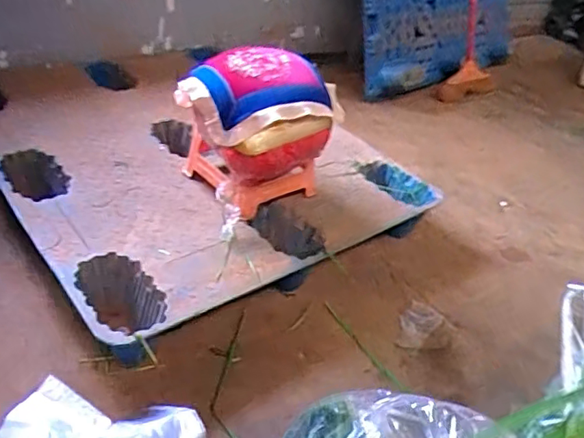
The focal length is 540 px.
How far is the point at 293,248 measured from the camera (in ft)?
4.075

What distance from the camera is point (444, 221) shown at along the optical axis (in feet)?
5.394

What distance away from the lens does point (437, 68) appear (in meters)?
2.311

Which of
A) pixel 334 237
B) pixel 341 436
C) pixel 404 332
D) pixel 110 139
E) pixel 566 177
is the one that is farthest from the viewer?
pixel 566 177

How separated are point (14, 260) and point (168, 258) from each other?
1.230 feet

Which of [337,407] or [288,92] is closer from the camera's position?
[337,407]

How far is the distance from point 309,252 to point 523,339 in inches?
22.56

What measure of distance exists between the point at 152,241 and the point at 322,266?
41.0 cm

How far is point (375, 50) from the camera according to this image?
203.6 centimetres

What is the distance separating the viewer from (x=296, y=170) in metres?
1.251

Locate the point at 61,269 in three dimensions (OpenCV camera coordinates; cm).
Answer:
(-46.3, 10.2, 106.9)

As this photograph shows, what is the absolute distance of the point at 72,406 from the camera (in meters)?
0.941

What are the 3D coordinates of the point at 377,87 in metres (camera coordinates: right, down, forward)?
(0.321, -0.492, 2.024)

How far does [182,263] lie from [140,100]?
2.616 ft

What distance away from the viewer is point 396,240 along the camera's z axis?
1.487 metres

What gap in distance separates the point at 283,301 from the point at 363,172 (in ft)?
1.582

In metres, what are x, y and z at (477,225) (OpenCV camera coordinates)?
(0.563, 0.020, 1.645)

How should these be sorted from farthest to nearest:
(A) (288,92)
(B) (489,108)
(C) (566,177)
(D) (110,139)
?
(B) (489,108)
(C) (566,177)
(D) (110,139)
(A) (288,92)

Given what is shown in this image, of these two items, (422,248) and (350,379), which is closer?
(350,379)

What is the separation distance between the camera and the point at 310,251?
1.232m

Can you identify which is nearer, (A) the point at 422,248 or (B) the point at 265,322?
(B) the point at 265,322

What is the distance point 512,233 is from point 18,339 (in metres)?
1.309

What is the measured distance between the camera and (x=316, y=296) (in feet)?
4.206
